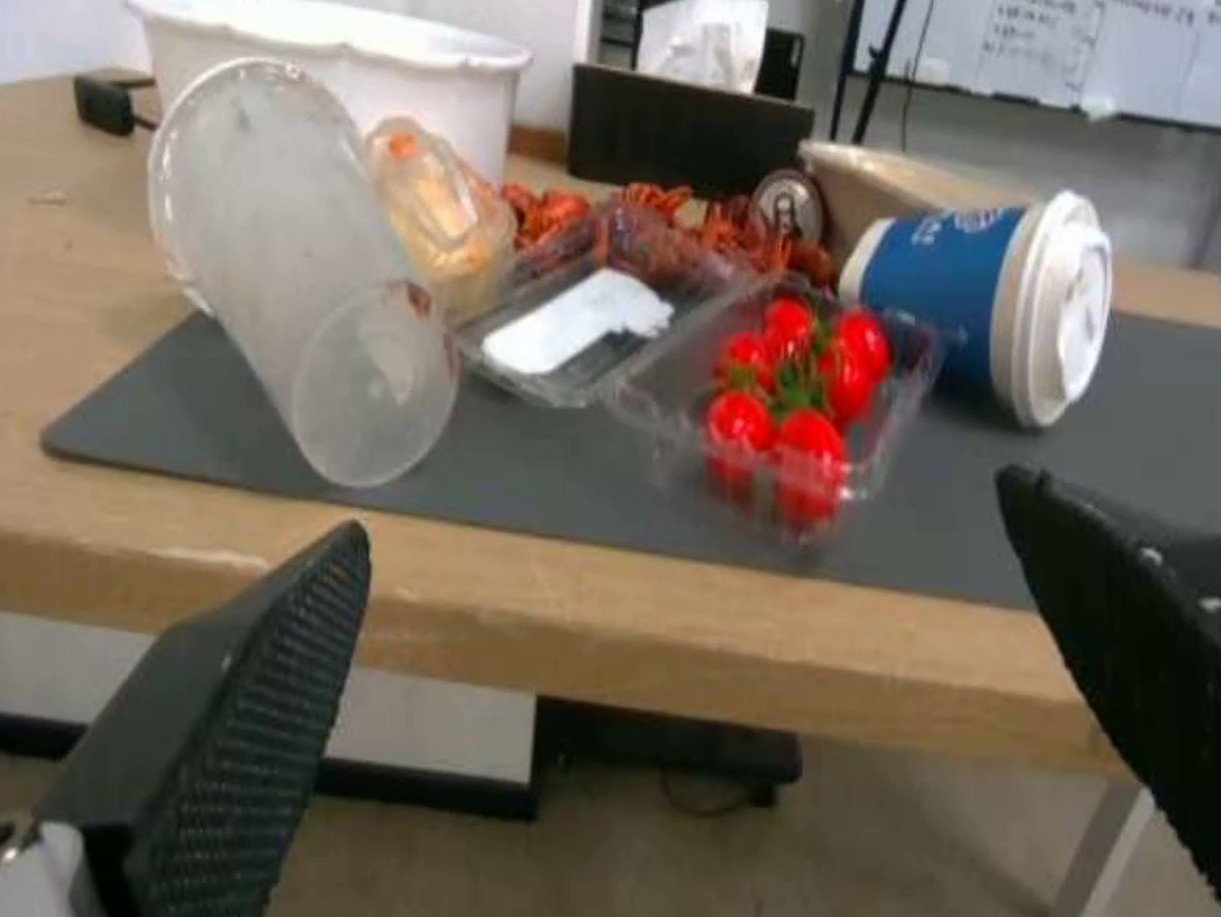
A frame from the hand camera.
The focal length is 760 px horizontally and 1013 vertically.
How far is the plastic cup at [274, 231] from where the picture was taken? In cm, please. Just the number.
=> 24.2
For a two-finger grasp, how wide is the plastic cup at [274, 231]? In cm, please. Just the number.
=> 7.1
